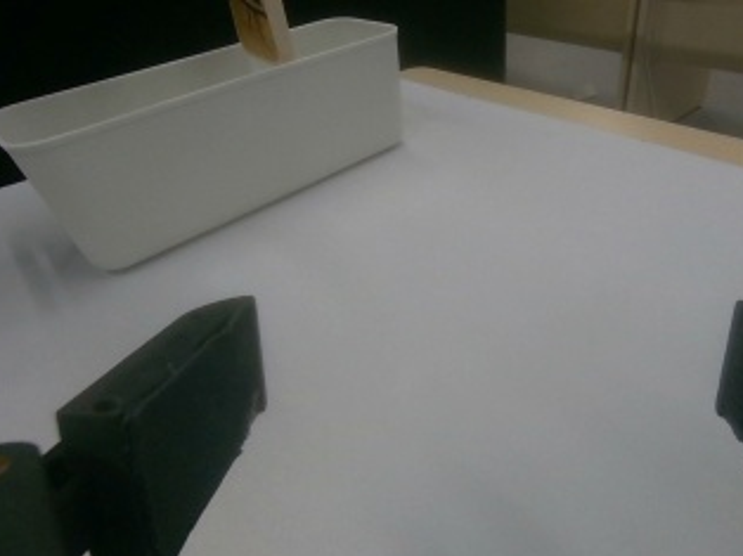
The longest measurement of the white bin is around 10.1 inches.
